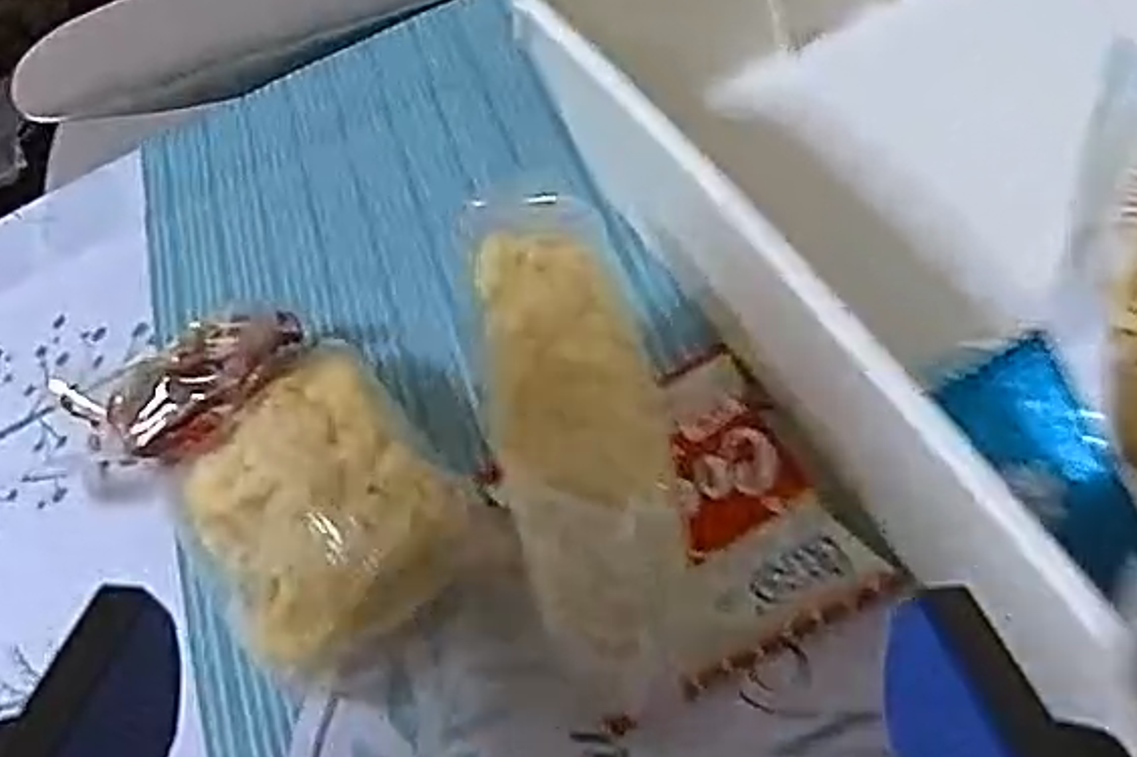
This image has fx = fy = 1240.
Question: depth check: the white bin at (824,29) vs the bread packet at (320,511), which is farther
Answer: The white bin.

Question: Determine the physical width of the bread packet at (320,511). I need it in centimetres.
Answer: 6.3 cm.

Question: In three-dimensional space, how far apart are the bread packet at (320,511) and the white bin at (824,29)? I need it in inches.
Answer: 8.6 in.

